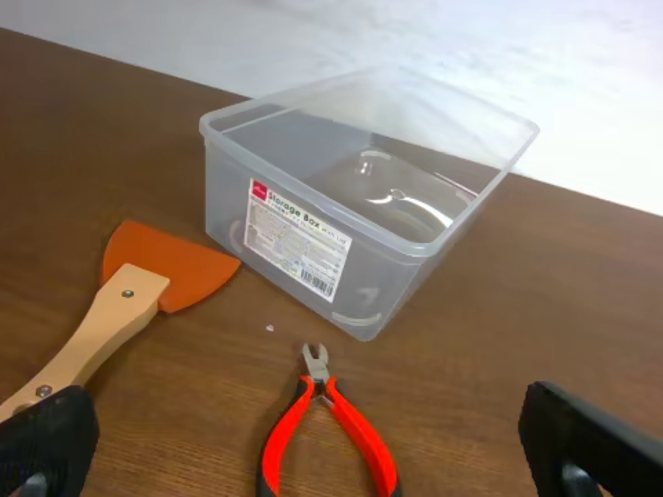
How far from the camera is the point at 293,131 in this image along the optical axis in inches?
15.88

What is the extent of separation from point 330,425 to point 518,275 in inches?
10.24

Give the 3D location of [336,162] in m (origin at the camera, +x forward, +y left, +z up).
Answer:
(0.521, -0.005, 0.100)

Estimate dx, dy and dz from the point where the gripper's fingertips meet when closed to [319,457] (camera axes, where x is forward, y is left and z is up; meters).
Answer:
(0.153, 0.002, -0.082)

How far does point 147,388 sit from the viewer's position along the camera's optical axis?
9.94 inches

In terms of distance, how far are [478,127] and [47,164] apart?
1.641 ft

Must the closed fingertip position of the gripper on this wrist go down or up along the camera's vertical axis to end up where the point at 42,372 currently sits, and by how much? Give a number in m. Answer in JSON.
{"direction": "down", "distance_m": 0.030}

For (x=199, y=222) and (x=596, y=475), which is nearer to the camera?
(x=596, y=475)

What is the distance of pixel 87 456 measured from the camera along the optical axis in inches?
3.56

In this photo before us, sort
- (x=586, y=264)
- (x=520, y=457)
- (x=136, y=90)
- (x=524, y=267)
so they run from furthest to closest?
(x=136, y=90), (x=586, y=264), (x=524, y=267), (x=520, y=457)

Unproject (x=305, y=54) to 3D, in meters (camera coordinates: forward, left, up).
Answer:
(0.565, 0.033, 0.245)

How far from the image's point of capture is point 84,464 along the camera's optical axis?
0.292 feet

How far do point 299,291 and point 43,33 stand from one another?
21.77 inches

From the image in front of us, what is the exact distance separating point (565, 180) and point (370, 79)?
1.012ft

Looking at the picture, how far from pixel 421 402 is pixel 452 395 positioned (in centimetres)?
2.5

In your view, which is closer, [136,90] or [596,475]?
[596,475]

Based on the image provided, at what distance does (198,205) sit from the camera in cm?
39.5

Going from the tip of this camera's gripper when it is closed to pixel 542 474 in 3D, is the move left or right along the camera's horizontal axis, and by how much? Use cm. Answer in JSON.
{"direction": "right", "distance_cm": 4.7}

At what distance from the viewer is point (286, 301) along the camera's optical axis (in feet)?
1.092

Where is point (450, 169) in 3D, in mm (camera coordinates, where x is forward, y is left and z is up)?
(584, -153, 102)

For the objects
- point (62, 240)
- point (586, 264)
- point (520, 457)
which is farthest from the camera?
point (586, 264)

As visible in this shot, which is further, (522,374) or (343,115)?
(343,115)

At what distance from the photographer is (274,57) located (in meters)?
0.571

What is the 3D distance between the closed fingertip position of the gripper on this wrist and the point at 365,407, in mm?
198

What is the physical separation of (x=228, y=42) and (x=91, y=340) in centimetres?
44.9

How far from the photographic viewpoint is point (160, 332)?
0.284 metres

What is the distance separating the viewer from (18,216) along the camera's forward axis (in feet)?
1.086
